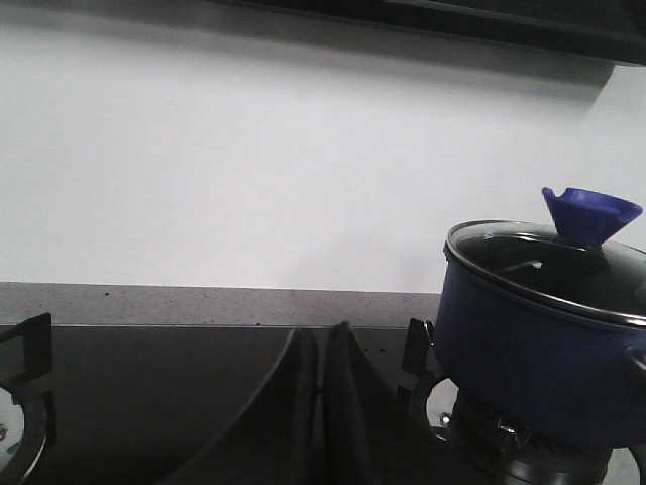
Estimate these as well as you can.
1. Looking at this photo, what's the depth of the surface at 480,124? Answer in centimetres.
57.3 cm
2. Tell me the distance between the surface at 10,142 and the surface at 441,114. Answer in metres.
0.441 m
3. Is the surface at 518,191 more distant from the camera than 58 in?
no
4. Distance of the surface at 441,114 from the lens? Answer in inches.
22.1 in
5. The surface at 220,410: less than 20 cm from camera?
no
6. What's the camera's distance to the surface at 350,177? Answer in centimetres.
56.2 cm
